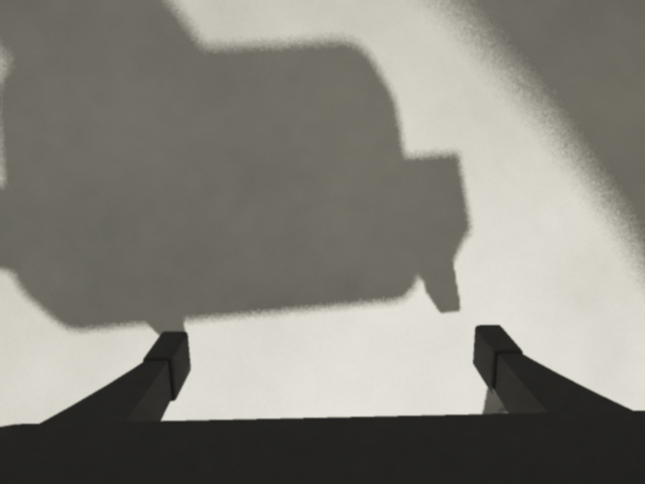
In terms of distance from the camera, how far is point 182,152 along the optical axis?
19.3 cm

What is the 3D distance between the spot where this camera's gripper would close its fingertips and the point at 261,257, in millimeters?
45

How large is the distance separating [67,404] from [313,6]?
18.0 cm

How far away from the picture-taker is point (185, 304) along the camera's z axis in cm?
18.2

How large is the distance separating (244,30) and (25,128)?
0.09 meters

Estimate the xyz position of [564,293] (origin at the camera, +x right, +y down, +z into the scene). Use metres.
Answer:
(0.094, 0.020, 0.194)

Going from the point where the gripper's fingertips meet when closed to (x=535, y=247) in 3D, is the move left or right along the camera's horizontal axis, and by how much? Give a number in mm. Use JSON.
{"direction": "right", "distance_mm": 81}

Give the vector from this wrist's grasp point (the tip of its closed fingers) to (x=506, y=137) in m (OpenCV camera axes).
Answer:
(0.072, -0.077, 0.042)

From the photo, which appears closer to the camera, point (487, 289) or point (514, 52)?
point (487, 289)

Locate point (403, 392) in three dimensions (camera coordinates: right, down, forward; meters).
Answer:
(0.029, 0.055, 0.181)

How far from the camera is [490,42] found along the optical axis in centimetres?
21.4

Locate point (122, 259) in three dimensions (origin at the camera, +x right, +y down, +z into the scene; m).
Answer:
(-0.073, 0.006, 0.183)

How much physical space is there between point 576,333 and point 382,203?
3.51 inches

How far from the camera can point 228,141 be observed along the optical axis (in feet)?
0.64

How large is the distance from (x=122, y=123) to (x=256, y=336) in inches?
3.81

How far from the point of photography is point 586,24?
22.0cm

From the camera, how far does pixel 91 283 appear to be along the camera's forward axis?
180 mm

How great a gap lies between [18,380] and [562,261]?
204 mm

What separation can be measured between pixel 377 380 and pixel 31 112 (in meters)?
0.17

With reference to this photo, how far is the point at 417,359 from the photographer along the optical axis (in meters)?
0.18

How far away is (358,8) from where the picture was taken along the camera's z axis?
212 millimetres

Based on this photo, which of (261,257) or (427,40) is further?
(427,40)

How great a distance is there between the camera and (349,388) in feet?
0.59
